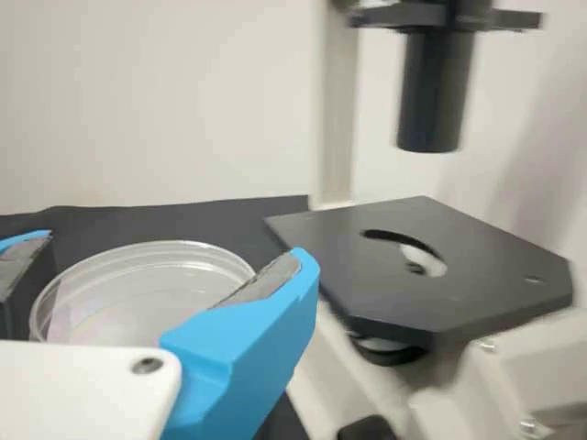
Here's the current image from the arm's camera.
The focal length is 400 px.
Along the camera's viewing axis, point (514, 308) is 243 millimetres out.
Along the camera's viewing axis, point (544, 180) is 404 millimetres out.
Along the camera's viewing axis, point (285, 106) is 1002 millimetres out.
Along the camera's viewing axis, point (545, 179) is 403 millimetres out.
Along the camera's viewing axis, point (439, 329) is 224 millimetres out.
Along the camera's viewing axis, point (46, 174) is 952 millimetres out.
